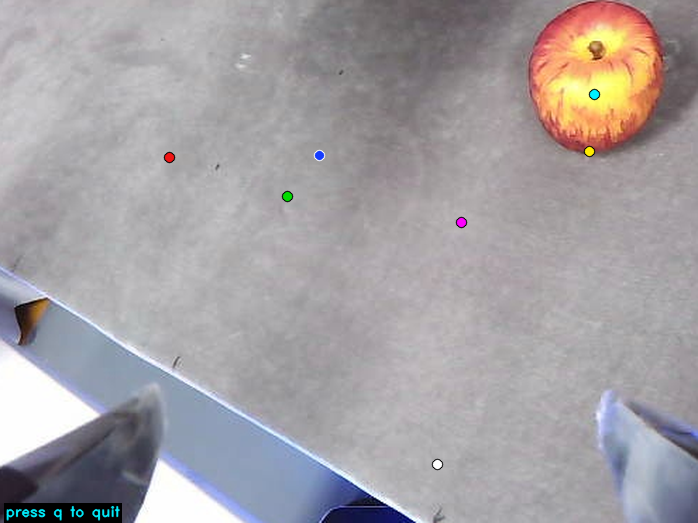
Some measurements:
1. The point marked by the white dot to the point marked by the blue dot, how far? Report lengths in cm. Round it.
24
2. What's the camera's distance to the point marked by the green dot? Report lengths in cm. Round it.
47
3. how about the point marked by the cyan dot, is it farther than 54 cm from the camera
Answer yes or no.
No.
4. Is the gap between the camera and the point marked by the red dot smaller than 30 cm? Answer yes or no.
No.
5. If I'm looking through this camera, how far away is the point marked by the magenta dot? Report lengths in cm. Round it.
40
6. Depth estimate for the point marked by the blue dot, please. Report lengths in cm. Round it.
47
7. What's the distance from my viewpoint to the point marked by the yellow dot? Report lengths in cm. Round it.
36
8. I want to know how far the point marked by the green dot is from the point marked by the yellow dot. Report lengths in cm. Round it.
21
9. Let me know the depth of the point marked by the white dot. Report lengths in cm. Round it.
34
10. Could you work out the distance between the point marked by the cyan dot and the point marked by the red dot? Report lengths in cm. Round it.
36
